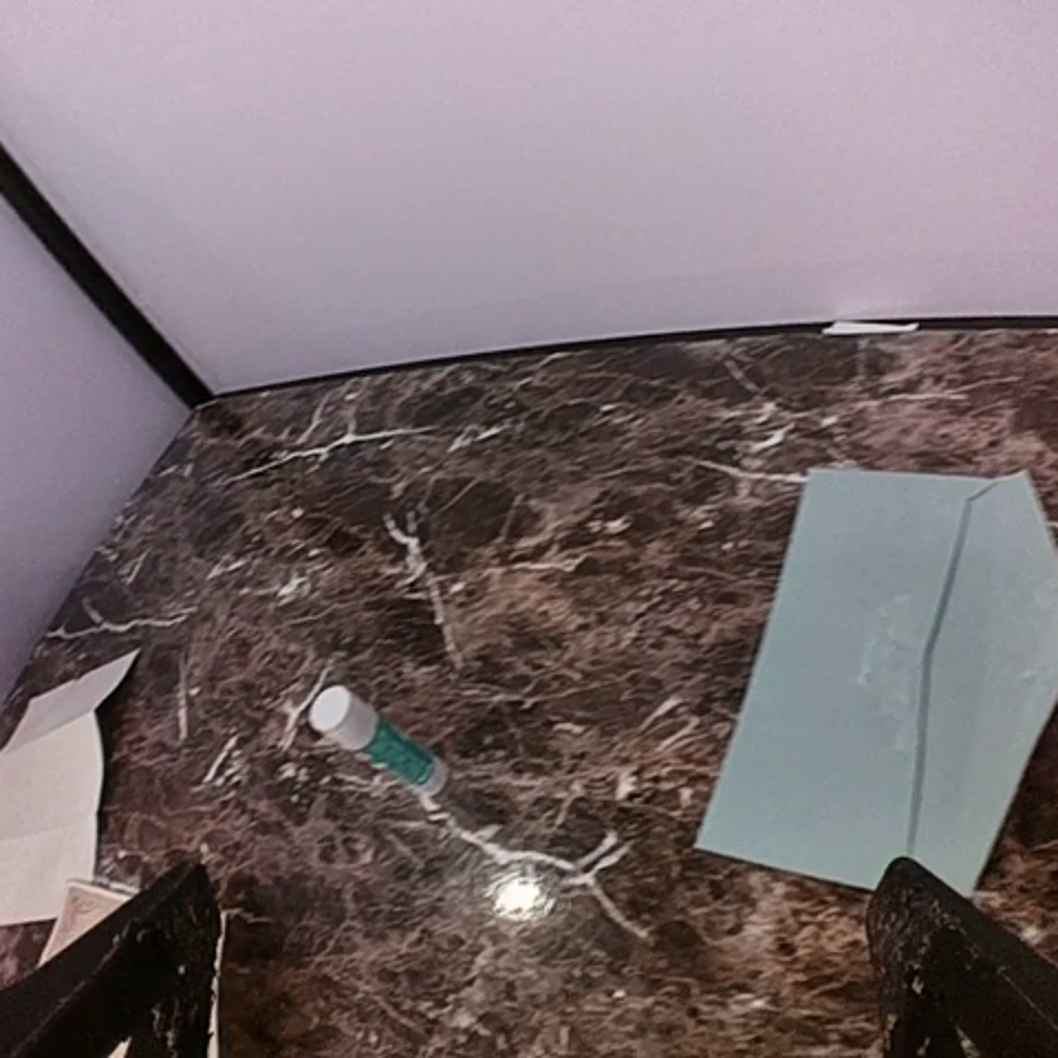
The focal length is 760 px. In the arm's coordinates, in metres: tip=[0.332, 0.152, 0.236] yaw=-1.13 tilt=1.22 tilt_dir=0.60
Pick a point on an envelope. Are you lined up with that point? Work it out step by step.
Envelope: pixel (926, 627)
Spot straight below the gripper: (775, 1017)
Offset right in the image ~ 0.099 m
Offset up in the image ~ 0.159 m
Image right, in the arm's axes = (cos(yaw), sin(yaw)) = (cos(-1.13), sin(-1.13)) = (0.427, -0.904)
Image up, in the arm's axes = (-sin(yaw), cos(yaw)) = (0.904, 0.427)
Move = offset right * image right + offset up * image up = 0.099 * (0.427, -0.904) + 0.159 * (0.904, 0.427) = (0.186, -0.022) m
New position = tip + move = (0.332, 0.152) + (0.186, -0.022) = (0.518, 0.130) m
Distance to move = sqrt(0.186**2 + (-0.022)**2) = 0.187 m
Lined up (within 0.02 m)? 0.187 >= 0.02, so no
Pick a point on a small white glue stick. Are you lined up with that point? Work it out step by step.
Small white glue stick: pixel (344, 717)
Spot straight below the gripper: (775, 1017)
Offset right in the image ~ -0.162 m
Offset up in the image ~ 0.135 m
Image right, in the arm's axes = (cos(yaw), sin(yaw)) = (cos(-1.13), sin(-1.13)) = (0.427, -0.904)
Image up, in the arm's axes = (-sin(yaw), cos(yaw)) = (0.904, 0.427)
Move = offset right * image right + offset up * image up = -0.162 * (0.427, -0.904) + 0.135 * (0.904, 0.427) = (0.053, 0.204) m
New position = tip + move = (0.332, 0.152) + (0.053, 0.204) = (0.385, 0.356) m
Distance to move = sqrt(0.053**2 + 0.204**2) = 0.211 m
Lined up (within 0.02 m)? 0.211 >= 0.02, so no
